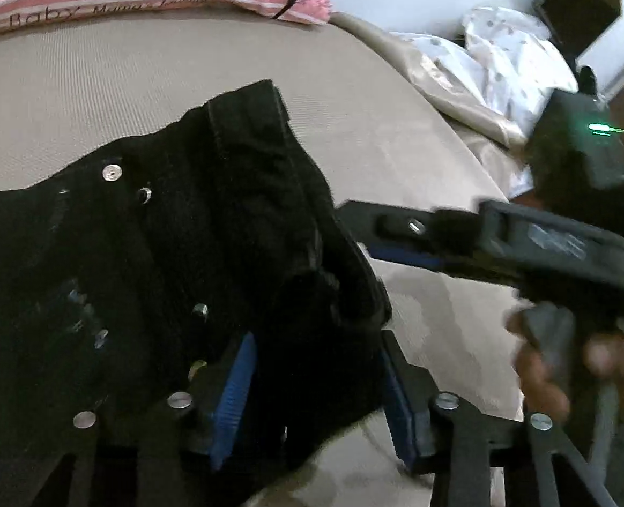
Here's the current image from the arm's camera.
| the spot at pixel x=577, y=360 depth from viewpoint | 11.9 centimetres. |
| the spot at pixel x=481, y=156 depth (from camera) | 62.0 centimetres. |
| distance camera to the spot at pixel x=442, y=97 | 61.8 centimetres. |
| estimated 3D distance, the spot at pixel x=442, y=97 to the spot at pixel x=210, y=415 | 73.2 centimetres. |
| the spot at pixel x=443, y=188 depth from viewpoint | 38.3 centimetres. |
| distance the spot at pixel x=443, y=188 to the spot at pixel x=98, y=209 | 36.8 centimetres. |
